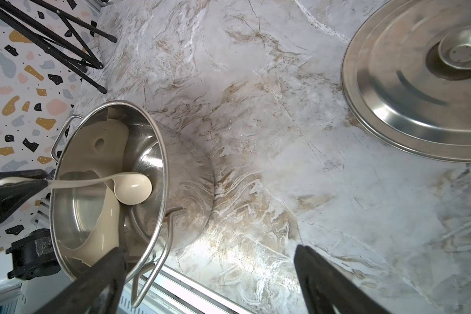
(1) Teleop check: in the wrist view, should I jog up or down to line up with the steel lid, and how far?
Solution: Up by 8.0 cm.
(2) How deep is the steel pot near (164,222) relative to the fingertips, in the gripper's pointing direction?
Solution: 9.8 cm.
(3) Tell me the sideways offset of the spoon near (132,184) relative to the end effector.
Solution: Left by 17.6 cm.
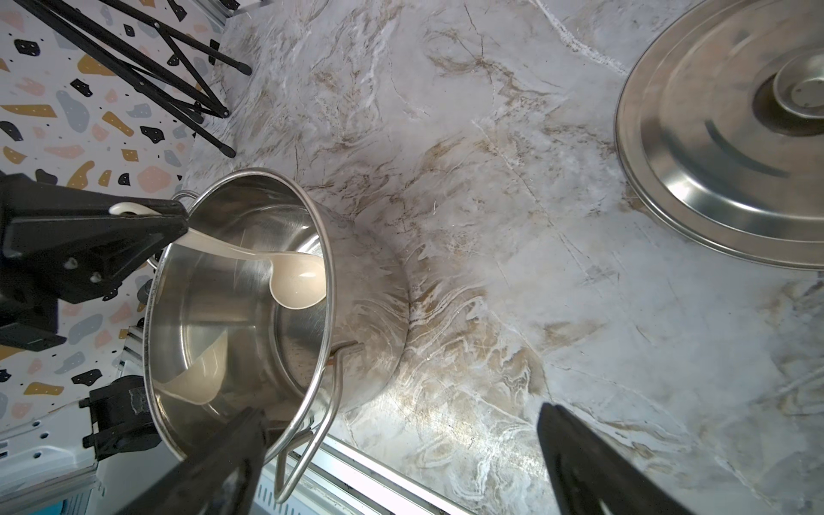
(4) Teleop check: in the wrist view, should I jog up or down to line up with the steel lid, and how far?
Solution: Up by 6.6 cm.
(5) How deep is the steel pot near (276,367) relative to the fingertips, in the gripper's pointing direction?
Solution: 24.4 cm.
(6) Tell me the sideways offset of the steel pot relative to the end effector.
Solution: Left by 19.2 cm.
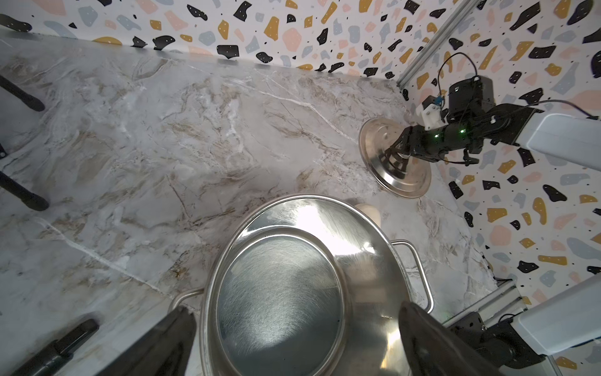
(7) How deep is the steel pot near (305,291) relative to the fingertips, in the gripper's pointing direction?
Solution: 21.4 cm.
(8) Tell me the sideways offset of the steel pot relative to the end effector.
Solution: Right by 1.6 cm.
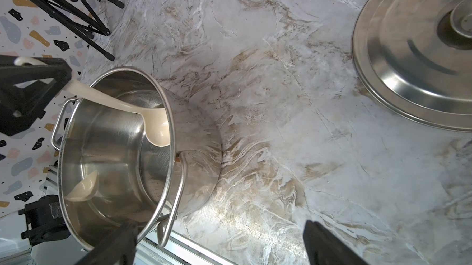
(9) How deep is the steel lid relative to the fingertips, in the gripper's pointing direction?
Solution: 22.4 cm.
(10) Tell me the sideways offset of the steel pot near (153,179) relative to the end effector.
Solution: Left by 17.1 cm.
